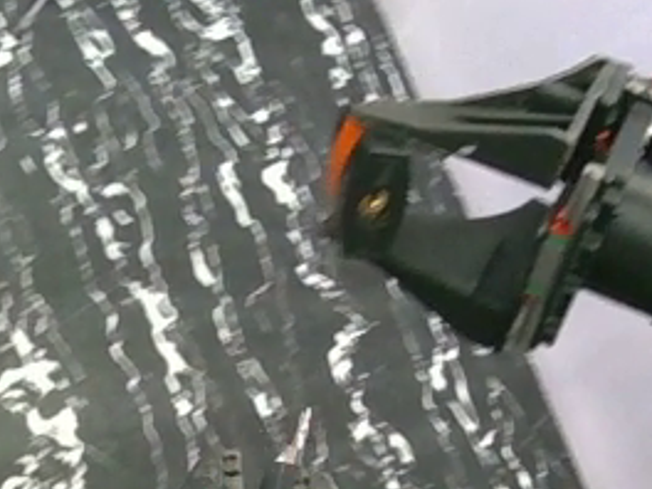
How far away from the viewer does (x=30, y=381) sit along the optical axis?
582mm

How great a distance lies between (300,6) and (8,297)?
46.8cm

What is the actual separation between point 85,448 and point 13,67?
0.260 metres

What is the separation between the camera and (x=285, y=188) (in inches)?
32.56

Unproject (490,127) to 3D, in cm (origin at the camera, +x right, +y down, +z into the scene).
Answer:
(5.8, -4.1, 39.3)

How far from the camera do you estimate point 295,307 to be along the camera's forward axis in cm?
76.7

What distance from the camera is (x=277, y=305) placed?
2.476 ft

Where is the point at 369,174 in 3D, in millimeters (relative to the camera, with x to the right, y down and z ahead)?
(16, -25, 402)

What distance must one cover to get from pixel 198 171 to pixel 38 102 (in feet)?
0.416

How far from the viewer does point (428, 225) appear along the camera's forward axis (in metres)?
0.442

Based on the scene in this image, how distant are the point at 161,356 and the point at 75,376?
0.219 ft

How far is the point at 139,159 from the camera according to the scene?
0.733 meters

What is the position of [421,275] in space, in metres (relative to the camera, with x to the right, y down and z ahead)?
(0.037, 0.013, 0.423)

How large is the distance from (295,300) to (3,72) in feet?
0.822

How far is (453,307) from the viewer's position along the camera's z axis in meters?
0.423

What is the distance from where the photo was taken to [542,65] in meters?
0.991

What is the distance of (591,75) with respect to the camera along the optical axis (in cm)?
44.1
